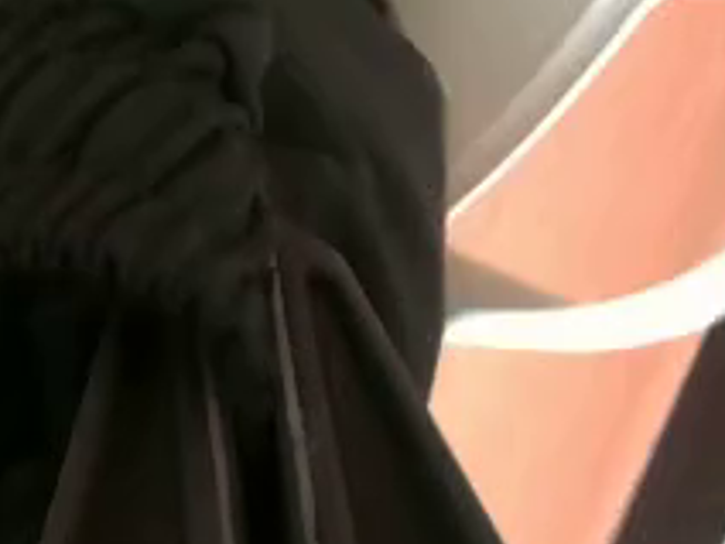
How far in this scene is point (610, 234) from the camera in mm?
775

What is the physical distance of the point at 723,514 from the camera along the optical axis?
757 millimetres

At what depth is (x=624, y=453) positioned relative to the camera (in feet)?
2.670

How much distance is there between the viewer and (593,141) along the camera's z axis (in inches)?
29.76

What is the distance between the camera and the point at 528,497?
31.20 inches

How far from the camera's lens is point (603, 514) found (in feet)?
2.688
